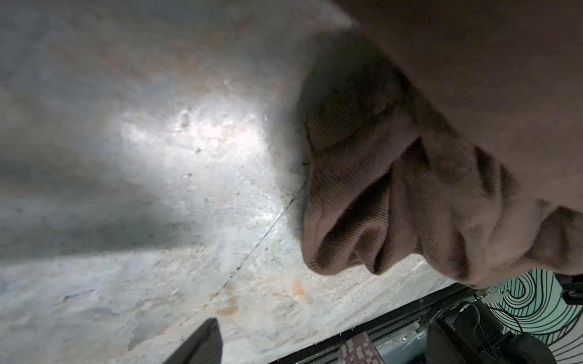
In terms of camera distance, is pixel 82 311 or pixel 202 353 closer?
pixel 202 353

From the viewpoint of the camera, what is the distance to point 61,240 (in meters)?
0.09

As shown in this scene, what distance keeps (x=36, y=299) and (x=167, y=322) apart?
2.01 inches

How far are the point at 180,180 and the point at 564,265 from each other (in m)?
0.17

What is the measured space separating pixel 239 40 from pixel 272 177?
0.05 meters

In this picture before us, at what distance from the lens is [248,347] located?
0.629 ft

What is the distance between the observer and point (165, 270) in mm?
113

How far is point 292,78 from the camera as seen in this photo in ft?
0.27

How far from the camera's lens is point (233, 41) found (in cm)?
7.1

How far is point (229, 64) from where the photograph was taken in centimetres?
7.4

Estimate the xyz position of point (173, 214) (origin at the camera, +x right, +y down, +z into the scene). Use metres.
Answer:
(-0.039, 0.010, 0.098)

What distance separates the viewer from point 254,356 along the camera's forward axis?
0.677 ft

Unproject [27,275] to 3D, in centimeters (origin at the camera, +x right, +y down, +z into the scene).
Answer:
(-7.6, 2.5, 9.1)

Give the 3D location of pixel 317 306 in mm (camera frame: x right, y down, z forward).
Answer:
(21, 85, 201)

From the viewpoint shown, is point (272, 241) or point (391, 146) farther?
point (272, 241)

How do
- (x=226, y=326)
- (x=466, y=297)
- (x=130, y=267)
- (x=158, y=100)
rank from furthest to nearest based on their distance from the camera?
1. (x=466, y=297)
2. (x=226, y=326)
3. (x=130, y=267)
4. (x=158, y=100)

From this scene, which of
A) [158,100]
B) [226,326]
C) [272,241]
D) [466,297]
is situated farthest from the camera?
[466,297]

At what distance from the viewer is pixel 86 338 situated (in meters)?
0.12

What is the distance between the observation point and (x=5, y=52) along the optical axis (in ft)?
0.19

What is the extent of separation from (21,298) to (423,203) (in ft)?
0.45

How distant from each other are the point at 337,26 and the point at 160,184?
0.227ft

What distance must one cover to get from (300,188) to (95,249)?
0.07 meters

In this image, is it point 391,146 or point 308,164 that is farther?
point 308,164
